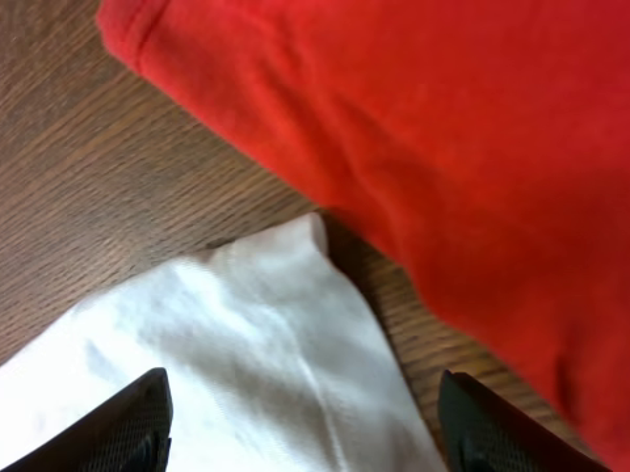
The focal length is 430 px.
range to point (604, 355): 93 millimeters
less depth (point (15, 409) vs point (345, 378)): point (345, 378)
point (208, 430) camera depth: 132 millimeters
distance camera to point (41, 38): 145 millimeters
lens-to-point (189, 321) distance: 131 millimeters
distance point (208, 430) to point (345, 378): 49 millimeters
